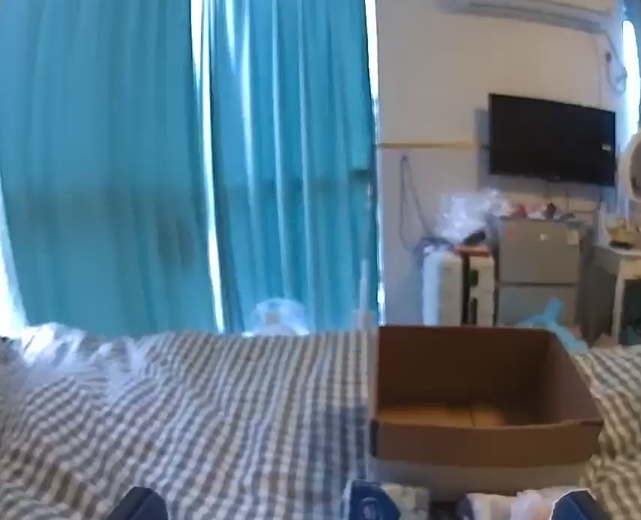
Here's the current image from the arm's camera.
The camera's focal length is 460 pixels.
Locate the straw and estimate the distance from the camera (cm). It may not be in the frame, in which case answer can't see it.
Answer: can't see it
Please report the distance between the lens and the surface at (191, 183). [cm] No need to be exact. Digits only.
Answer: 227
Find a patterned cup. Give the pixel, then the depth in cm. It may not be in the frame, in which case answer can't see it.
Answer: can't see it
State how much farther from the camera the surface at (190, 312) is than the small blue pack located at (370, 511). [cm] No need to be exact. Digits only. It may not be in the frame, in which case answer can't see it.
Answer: 184
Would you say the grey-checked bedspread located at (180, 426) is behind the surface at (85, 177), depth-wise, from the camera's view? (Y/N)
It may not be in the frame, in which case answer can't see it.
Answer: N
